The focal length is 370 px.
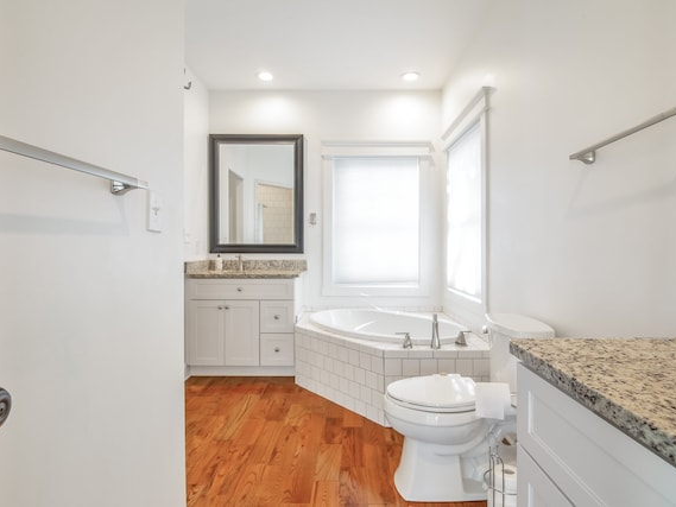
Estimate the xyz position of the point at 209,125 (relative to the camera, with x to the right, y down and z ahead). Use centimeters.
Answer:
(-125, -125, 355)

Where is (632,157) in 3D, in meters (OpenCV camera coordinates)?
(0.93, -0.30, 1.22)

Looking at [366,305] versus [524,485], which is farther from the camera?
[366,305]

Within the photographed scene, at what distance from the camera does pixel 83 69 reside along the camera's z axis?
755 millimetres

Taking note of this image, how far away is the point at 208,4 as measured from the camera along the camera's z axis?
232cm

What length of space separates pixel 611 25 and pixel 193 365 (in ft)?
10.9

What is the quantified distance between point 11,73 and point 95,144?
0.24 meters

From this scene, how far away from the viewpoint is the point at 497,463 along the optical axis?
1.62 metres

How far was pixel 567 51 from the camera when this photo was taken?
159 centimetres

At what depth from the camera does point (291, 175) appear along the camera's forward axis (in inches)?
139

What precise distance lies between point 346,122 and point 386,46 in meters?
0.85

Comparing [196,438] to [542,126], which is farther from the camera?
[196,438]

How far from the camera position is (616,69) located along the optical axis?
1.30 m

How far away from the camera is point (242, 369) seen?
3173 millimetres

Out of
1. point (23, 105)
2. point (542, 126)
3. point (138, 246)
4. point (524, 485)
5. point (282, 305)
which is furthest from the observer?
point (282, 305)

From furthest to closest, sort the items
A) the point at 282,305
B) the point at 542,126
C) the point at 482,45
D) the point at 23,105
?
the point at 282,305, the point at 482,45, the point at 542,126, the point at 23,105

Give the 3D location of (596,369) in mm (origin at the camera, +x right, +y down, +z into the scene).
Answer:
(445, 201, 662)

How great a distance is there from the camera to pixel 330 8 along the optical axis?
94.1 inches

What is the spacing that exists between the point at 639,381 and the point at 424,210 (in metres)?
3.02

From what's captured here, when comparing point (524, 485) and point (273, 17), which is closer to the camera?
point (524, 485)

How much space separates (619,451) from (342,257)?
3113 millimetres

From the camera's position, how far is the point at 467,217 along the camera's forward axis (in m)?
2.89

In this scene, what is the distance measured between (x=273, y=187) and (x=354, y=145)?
2.86 ft
